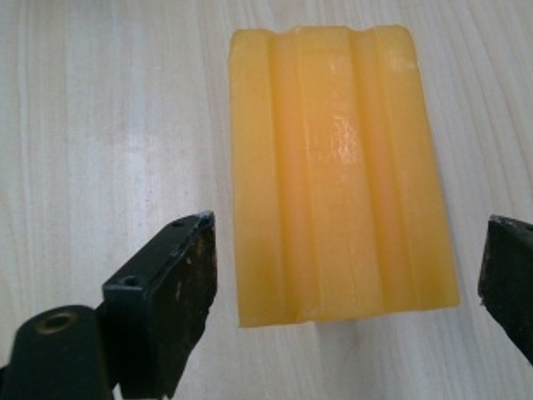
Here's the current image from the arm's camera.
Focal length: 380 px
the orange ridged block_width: 7 centimetres.
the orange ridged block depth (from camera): 12 centimetres.
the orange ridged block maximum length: 10 centimetres.
